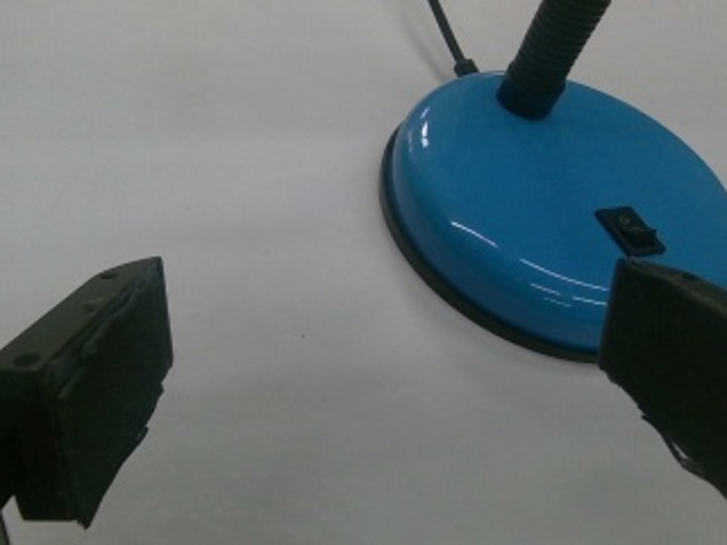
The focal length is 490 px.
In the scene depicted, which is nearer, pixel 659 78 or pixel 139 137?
pixel 139 137

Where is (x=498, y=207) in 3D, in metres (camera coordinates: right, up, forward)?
(0.046, 0.022, 0.173)

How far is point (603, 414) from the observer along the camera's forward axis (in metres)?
0.159

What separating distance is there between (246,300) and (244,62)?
140 millimetres

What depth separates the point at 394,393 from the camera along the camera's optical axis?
150mm

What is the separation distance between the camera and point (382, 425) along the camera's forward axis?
0.470 feet

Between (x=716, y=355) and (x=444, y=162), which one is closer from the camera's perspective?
(x=716, y=355)

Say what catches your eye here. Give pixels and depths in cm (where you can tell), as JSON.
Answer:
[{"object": "black rocker switch", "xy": [632, 228], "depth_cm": 17.3}, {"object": "thin black cord", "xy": [444, 35]}, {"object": "black ribbed gooseneck", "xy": [548, 51], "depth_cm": 18.9}]

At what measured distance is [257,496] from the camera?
0.126 metres

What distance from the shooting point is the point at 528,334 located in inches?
6.54

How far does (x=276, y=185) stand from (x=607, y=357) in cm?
13.5

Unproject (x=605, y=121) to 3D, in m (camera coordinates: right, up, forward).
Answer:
(0.103, 0.065, 0.216)

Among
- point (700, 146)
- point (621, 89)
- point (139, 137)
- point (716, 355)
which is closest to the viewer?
point (716, 355)

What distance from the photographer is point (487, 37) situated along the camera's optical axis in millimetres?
298

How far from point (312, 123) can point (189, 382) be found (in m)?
0.130

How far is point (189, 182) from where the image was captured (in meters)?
0.186

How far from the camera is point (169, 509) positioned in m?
0.120

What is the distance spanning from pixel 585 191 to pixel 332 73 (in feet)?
0.440
